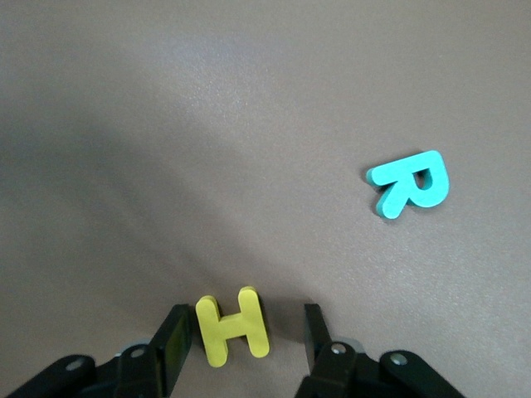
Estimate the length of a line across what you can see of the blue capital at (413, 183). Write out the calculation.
Actual span ~ 3.0 cm
Edge pixels: (383, 193), (446, 173)
Span in the image = sqrt((446 - 383)**2 + (193 - 173)**2) = 66 px
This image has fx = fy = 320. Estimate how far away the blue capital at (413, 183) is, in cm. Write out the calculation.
Distance from the camera = focal length * actual span / span in the image = 320 * 3.0 / 66 = 14.5 cm
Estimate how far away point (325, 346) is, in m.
0.115
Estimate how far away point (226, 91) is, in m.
0.161
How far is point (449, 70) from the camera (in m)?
0.160
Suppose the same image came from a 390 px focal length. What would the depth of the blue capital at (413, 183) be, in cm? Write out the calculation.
Distance from the camera = focal length * actual span / span in the image = 390 * 3.0 / 66 = 17.7 cm
